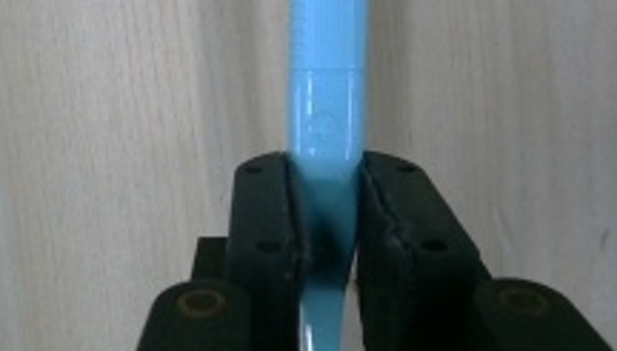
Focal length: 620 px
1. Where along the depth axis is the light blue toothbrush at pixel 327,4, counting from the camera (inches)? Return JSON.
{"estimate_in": 3.3}
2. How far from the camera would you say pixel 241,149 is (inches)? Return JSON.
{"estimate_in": 5.4}
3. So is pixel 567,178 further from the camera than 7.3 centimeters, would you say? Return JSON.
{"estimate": true}
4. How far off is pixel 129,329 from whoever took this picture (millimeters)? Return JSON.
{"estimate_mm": 139}
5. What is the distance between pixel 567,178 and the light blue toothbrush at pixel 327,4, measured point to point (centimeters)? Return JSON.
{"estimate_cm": 8.1}
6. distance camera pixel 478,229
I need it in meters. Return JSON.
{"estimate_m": 0.140}
